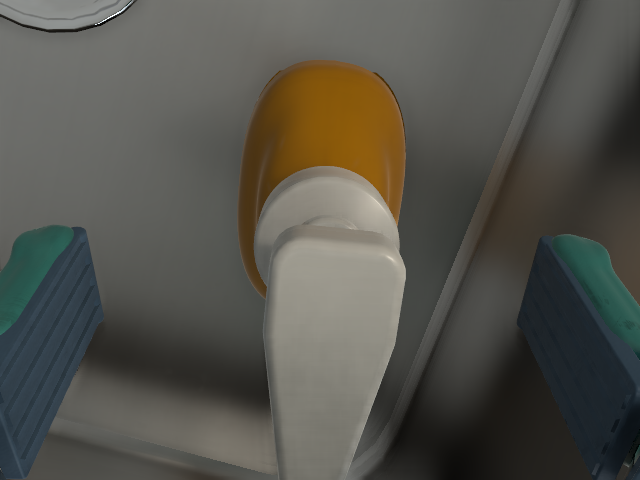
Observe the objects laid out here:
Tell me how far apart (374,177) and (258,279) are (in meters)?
0.049

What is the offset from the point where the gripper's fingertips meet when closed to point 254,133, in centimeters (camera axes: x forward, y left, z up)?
(3.5, 1.7, 3.8)

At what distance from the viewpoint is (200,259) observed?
0.267 meters

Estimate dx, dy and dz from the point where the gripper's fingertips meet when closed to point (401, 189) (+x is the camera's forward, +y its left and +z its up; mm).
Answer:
(43, -25, 23)

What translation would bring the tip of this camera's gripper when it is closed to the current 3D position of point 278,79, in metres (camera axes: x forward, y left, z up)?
(0.036, 0.010, 0.053)

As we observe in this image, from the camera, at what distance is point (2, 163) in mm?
254

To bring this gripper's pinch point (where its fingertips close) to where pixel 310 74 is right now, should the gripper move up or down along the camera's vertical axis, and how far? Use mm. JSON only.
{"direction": "up", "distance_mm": 53}

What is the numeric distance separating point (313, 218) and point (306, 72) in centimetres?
6.1

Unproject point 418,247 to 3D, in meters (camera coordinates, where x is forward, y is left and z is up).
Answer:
(0.268, -0.043, -0.003)

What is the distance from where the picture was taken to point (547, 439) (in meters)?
0.182

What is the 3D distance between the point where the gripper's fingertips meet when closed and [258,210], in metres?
0.033

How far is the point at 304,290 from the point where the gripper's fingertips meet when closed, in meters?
0.039

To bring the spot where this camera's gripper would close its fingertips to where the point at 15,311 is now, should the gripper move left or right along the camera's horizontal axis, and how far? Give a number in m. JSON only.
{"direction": "left", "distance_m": 0.050}

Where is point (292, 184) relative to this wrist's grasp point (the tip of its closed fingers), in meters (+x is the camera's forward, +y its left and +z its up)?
(-0.010, 0.004, 0.019)

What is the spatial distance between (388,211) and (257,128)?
5.9cm

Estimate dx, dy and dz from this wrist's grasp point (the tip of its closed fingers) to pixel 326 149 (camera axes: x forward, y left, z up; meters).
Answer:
(0.018, -0.003, 0.031)

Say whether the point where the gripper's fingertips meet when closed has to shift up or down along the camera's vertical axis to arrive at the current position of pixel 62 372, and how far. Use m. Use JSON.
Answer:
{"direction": "down", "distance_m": 0.018}

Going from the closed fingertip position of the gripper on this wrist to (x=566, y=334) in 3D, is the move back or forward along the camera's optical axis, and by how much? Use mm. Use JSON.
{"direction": "back", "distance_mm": 19}

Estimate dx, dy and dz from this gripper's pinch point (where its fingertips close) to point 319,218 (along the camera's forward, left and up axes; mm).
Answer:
(-13, -1, 12)

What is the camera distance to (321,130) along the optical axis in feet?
0.518
